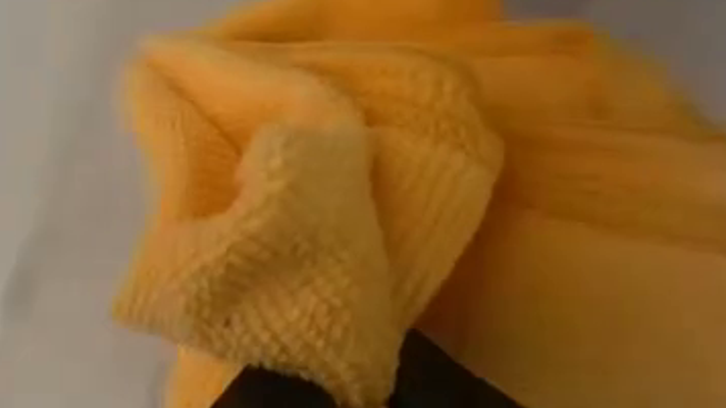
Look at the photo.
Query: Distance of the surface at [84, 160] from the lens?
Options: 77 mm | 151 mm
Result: 151 mm
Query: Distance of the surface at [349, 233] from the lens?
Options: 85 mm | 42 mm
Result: 85 mm
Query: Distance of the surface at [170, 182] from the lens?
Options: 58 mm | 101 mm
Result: 101 mm
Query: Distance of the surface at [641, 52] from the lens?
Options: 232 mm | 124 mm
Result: 124 mm
